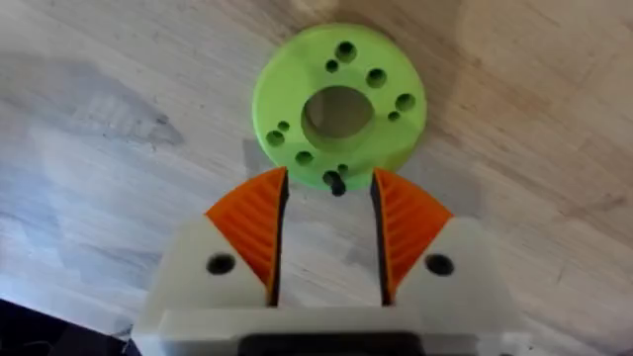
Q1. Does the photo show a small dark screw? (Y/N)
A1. Y

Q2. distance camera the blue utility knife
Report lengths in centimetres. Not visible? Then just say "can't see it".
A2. can't see it

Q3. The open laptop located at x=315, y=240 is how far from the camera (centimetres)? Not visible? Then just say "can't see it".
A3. can't see it

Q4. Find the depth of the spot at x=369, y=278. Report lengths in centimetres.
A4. 27.3

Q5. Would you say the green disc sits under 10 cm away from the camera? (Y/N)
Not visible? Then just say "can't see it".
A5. N

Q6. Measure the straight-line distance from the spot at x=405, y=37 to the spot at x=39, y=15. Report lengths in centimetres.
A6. 19.0

